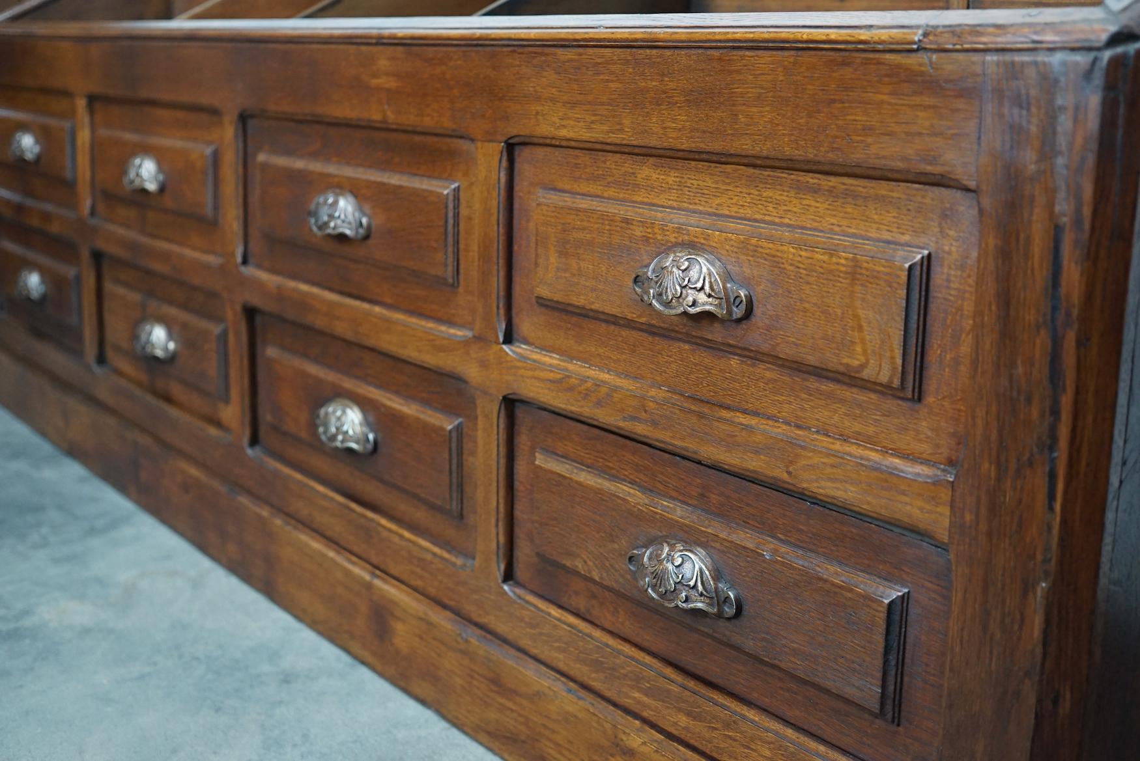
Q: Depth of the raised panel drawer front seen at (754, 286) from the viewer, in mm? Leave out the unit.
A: 1252
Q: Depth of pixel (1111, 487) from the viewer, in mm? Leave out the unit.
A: 1129
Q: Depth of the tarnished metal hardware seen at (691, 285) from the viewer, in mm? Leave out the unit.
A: 1275
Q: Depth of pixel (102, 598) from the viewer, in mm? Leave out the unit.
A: 1828
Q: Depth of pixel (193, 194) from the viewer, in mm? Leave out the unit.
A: 1870
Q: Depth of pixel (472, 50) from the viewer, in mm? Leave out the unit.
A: 1437
